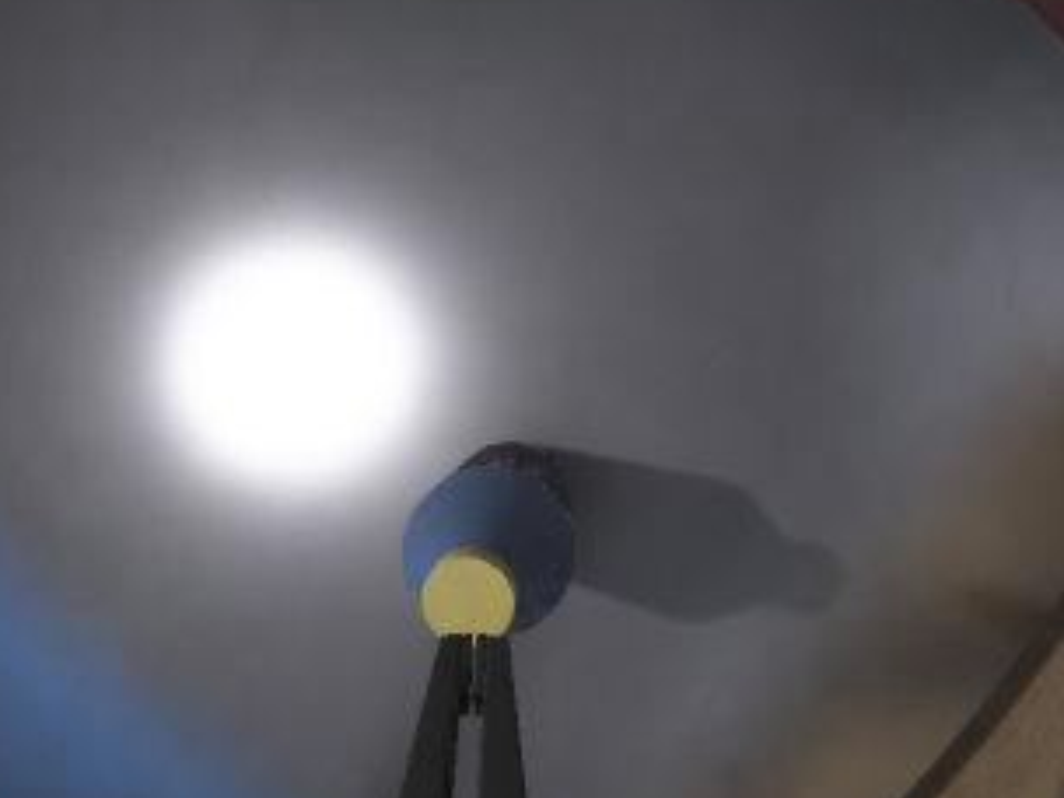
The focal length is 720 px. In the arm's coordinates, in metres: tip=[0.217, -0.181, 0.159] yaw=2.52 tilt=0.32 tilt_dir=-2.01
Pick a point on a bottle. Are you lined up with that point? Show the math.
Bottle: at (498, 526)
Where the gripper would land: (498, 574)
Offset right in the picture: about -0.003 m
Offset up in the picture: about 0.009 m
Picture right, in the arm's axes = (cos(yaw), sin(yaw)) = (cos(2.52), sin(2.52)) = (-0.813, 0.582)
Picture up, in the arm's axes = (-sin(yaw), cos(yaw)) = (-0.582, -0.813)
Move = offset right * picture right + offset up * picture up = -0.003 * (-0.813, 0.582) + 0.009 * (-0.582, -0.813) = (-0.003, -0.009) m
Target = tip + move = (0.217, -0.181) + (-0.003, -0.009) = (0.214, -0.190) m
Length of the move = sqrt((-0.003)^2 + (-0.009)^2) = 0.009 m
Lined up (within 0.02 m)? 0.009 < 0.02, so yes
